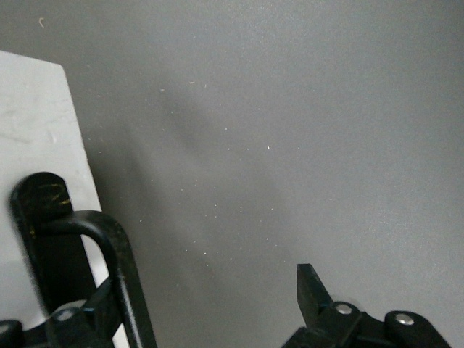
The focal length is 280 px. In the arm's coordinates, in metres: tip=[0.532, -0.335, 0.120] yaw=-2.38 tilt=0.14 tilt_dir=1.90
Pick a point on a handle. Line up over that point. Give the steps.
Handle: pixel (119, 269)
Spot straight below the gripper: (231, 210)
Gap right in the image ≈ -0.038 m
Gap up in the image ≈ 0.030 m, ignoring height (the point only appears below the landing spot because of the viewpoint)
Image right, in the arm's axes = (cos(yaw), sin(yaw)) = (cos(-2.38), sin(-2.38)) = (-0.724, -0.690)
Image up, in the arm's axes = (-sin(yaw), cos(yaw)) = (0.690, -0.724)
Move = gap right × image right + gap up × image up = -0.038 × (-0.724, -0.690) + 0.030 × (0.690, -0.724) = (0.048, 0.004) m
New position = tip + move = (0.532, -0.335) + (0.048, 0.004) = (0.580, -0.331) m
Length of the move = √(0.048² + 0.004²) = 0.048 m
Already lined up (within 0.02 m)? 0.048 ≥ 0.02, so no
